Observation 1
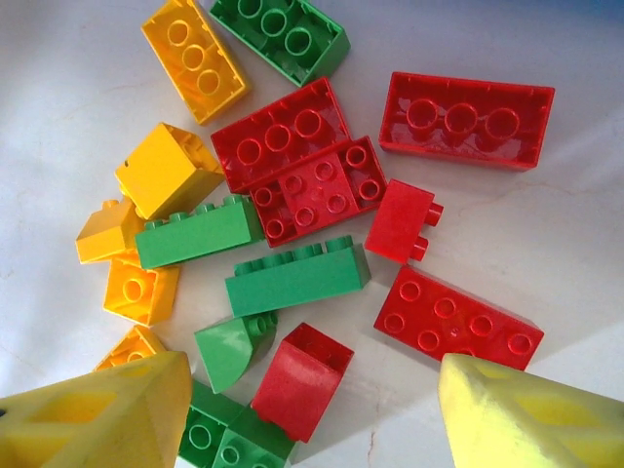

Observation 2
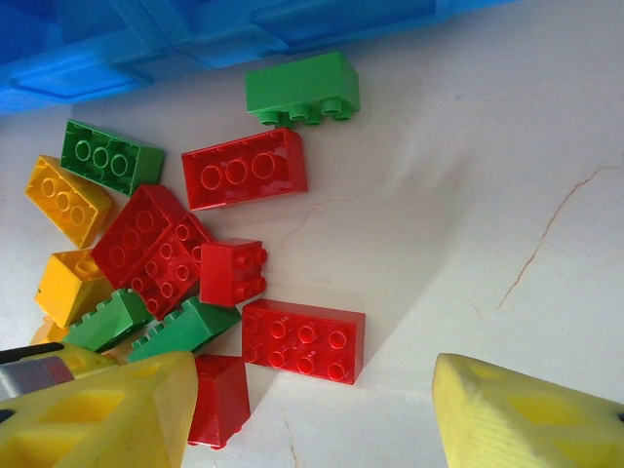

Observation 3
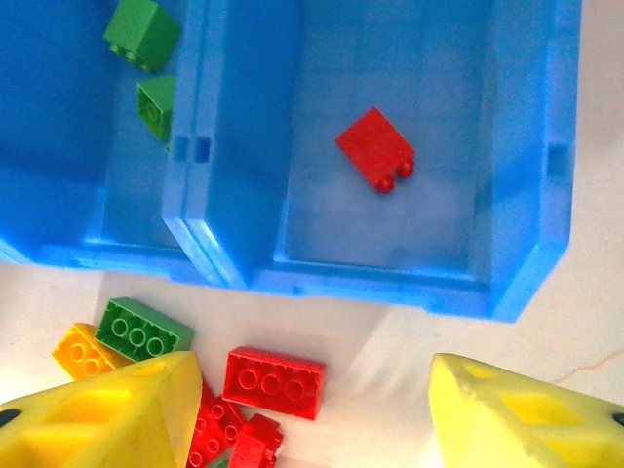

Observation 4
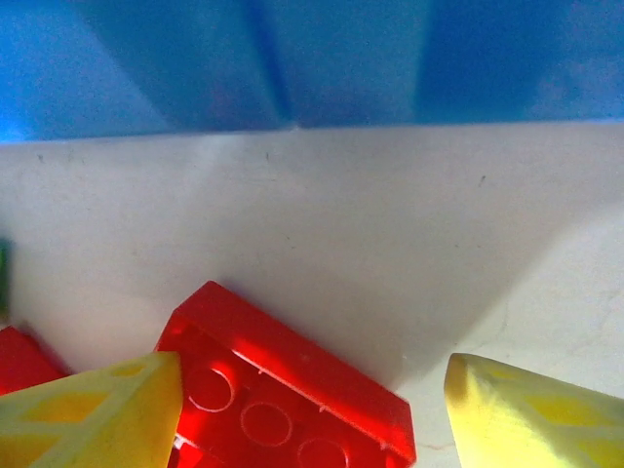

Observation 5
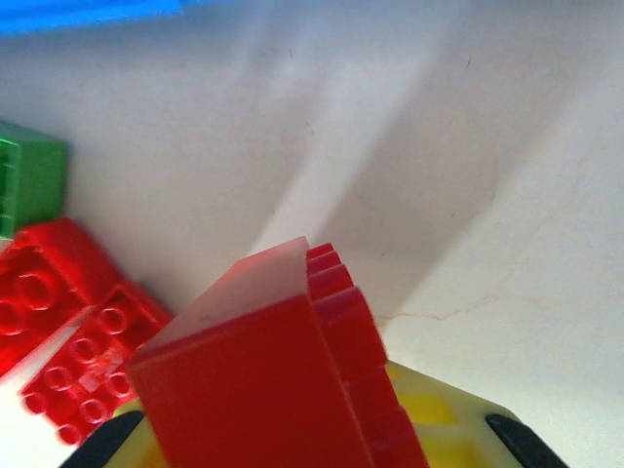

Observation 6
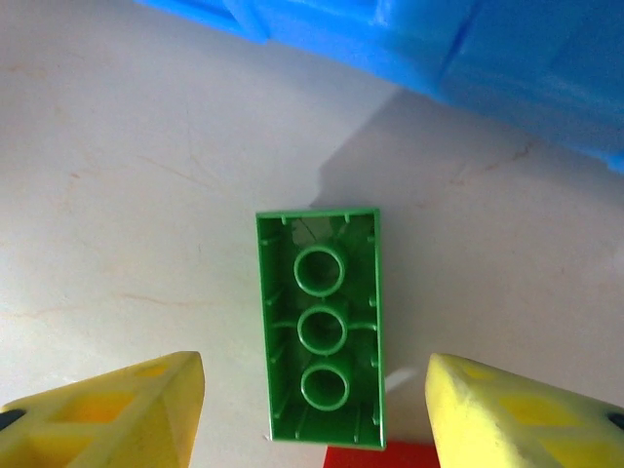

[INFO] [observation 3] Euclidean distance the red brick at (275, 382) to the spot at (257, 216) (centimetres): 10.9
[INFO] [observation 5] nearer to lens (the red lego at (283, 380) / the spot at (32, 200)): red lego at (283, 380)
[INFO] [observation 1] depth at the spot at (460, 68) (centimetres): 17.7
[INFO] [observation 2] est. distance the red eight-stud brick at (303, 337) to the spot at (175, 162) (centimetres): 13.4
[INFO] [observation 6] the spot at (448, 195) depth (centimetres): 11.1
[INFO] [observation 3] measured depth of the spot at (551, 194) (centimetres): 13.7
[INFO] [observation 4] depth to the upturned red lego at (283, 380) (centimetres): 8.5
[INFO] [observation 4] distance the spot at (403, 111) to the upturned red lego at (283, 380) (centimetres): 6.7
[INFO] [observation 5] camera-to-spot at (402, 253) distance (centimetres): 12.6
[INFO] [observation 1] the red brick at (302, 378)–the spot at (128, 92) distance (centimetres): 19.3
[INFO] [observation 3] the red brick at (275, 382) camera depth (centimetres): 24.7
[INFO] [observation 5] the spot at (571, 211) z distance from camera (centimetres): 11.6
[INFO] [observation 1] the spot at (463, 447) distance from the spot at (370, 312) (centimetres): 11.4
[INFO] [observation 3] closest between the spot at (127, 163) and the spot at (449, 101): spot at (449, 101)
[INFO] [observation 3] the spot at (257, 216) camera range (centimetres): 22.2
